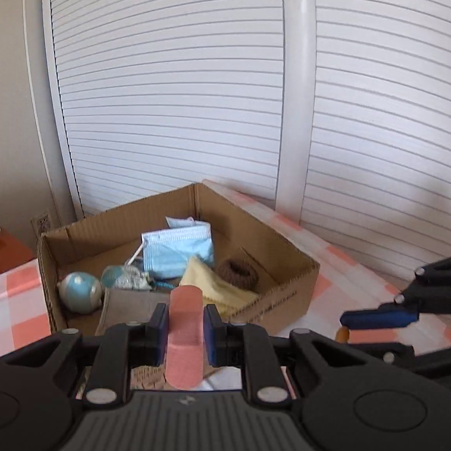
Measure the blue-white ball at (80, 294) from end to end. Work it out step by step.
Physical size ≈ 4.7 cm
Endpoints: (80, 271), (80, 314)
Size in the image = 314 - 271 = 43 px
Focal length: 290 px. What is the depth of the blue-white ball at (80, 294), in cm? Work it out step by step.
Distance = focal length * physical size / size in the image = 290 * 4.7 / 43 = 31.7 cm
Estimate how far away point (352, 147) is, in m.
0.384
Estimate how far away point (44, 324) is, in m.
0.323
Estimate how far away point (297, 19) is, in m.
0.320
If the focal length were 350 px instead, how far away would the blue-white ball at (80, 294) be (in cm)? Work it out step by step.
Distance = focal length * physical size / size in the image = 350 * 4.7 / 43 = 38.3 cm
